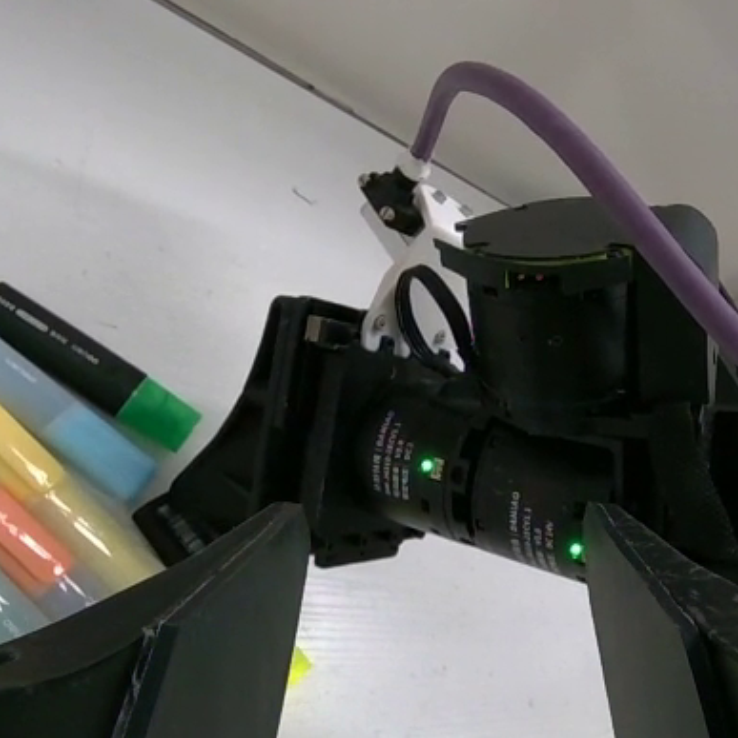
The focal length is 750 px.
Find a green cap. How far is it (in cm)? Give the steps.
Pixel: (155, 414)
Edges: (131, 397), (188, 435)
Apparent size = sqrt((188 - 131)^2 + (435 - 397)^2) = 69 px
True size: about 3.0 cm
Depth = focal length * true size / apparent size = 750 * 3.0 / 69 = 32.6 cm
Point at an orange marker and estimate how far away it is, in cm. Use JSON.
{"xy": [2, 529], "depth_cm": 27.9}
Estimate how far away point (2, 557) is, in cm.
27.8
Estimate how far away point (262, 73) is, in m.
0.547
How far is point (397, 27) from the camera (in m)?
0.571
